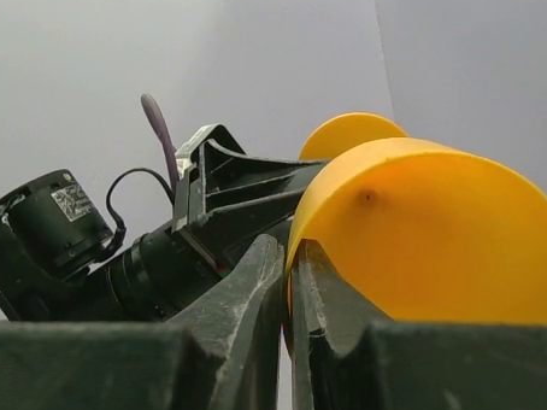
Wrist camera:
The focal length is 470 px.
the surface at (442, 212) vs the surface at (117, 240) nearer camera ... The surface at (442, 212).
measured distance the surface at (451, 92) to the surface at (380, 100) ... 15.1 cm.
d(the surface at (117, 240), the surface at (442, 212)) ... 22.2 cm.
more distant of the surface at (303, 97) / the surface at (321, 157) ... The surface at (303, 97).
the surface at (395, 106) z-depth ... 90.4 cm.
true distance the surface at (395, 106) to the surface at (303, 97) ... 20.5 cm.
